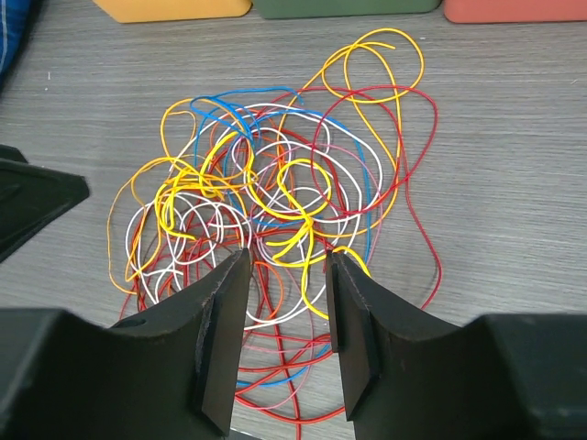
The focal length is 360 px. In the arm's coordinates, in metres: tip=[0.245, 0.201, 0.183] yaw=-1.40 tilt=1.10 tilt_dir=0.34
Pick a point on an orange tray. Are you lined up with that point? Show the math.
Orange tray: pixel (561, 14)
Going straight down, the gripper lands at: (351, 277)
Offset right in the picture: about 0.173 m
Offset up in the picture: about 0.204 m
Picture right, in the arm's axes = (cos(yaw), sin(yaw)) = (cos(-1.40), sin(-1.40)) = (0.170, -0.985)
Picture up, in the arm's axes = (-sin(yaw), cos(yaw)) = (0.985, 0.170)
Move = offset right * picture right + offset up * picture up = 0.173 * (0.170, -0.985) + 0.204 * (0.985, 0.170) = (0.230, -0.136) m
New position = tip + move = (0.245, 0.201) + (0.230, -0.136) = (0.475, 0.065) m
Length of the move = sqrt(0.230^2 + (-0.136)^2) = 0.267 m
Lined up (within 0.02 m)? 0.267 >= 0.02, so no
